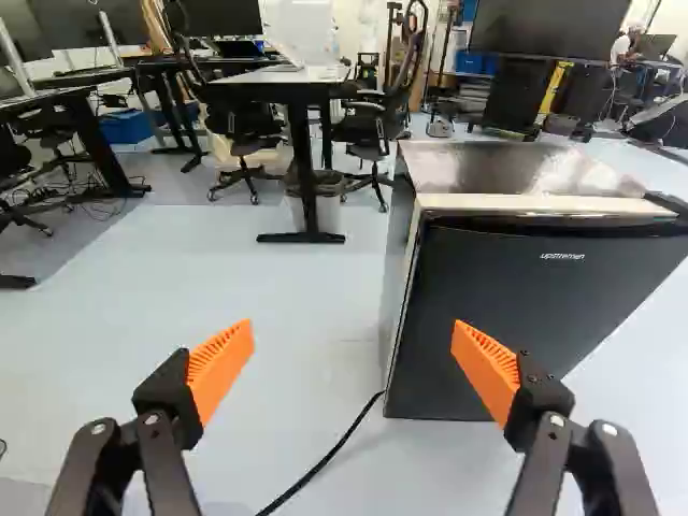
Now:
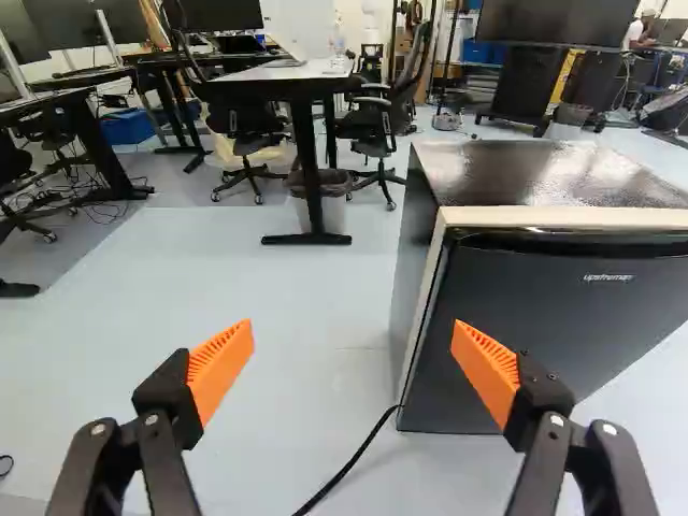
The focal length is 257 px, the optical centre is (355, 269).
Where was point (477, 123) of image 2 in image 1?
[469, 131]
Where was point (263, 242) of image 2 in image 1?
[259, 240]
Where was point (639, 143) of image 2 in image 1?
[622, 152]
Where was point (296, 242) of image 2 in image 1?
[291, 240]
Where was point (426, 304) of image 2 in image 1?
[405, 288]
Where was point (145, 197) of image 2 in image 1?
[142, 195]
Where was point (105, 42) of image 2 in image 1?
[107, 43]
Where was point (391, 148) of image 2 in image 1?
[385, 152]
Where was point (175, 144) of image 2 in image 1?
[173, 145]
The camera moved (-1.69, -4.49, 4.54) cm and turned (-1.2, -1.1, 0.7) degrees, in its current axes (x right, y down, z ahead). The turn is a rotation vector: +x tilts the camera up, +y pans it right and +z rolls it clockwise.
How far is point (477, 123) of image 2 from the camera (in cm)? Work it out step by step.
Match in image 1: (469, 131)
Lens distortion: small
Corrected for the turn = (469, 131) rotated by (1.2, 1.1, -0.7) degrees = (475, 121)
Shift in x = 475 - 477 = -2 px, too small to triangulate
Depth by eye ~ 379.5 cm
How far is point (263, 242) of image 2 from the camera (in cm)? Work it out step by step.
Match in image 1: (259, 240)
Lens distortion: small
Corrected for the turn = (259, 240) rotated by (1.2, 1.1, -0.7) degrees = (264, 236)
Shift in y = 236 - 242 = -6 px, too small to triangulate
Depth by eye ~ 161.6 cm
